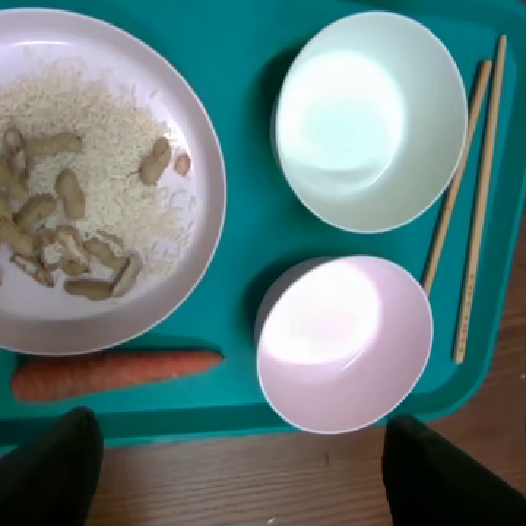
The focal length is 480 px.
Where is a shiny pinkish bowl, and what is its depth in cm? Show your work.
Position in the image: (345, 322)
Endpoints: (341, 258), (349, 431)
Span in the image = √((349 − 341)² + (431 − 258)²) = 173 px
Physical span ≈ 11.5 cm
Distance from the camera = focal length × physical span / span in the image = 480 × 11.5 / 173 = 31.9 cm
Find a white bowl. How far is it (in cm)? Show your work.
Position in the image: (370, 108)
Endpoints: (281, 91), (461, 152)
Span in the image = √((461 − 281)² + (152 − 91)²) = 190 px
Physical span ≈ 11.5 cm
Distance from the camera = focal length × physical span / span in the image = 480 × 11.5 / 190 = 29.1 cm
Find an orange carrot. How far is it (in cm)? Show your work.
Position in the image: (48, 379)
Endpoints: (11, 383), (221, 361)
Span in the image = √((221 − 11)² + (383 − 361)²) = 211 px
Physical span ≈ 12.7 cm
Distance from the camera = focal length × physical span / span in the image = 480 × 12.7 / 211 = 28.9 cm
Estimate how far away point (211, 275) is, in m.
0.31
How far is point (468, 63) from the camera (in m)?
0.32
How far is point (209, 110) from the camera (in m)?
0.29
